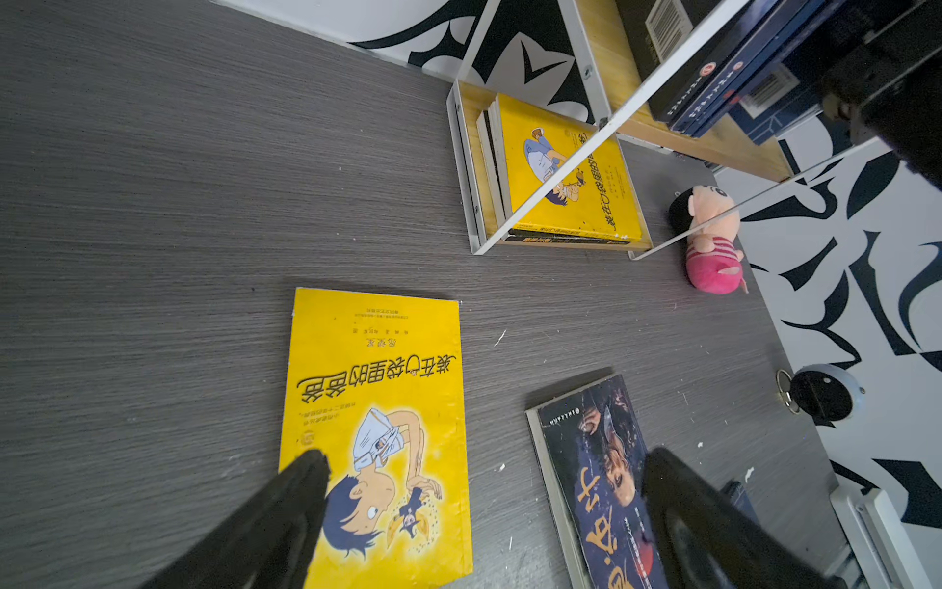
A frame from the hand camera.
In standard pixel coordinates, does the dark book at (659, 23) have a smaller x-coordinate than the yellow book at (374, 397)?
No.
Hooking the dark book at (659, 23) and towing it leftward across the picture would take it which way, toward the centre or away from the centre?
Toward the centre.
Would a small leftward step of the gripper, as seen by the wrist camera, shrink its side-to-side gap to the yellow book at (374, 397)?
Yes.
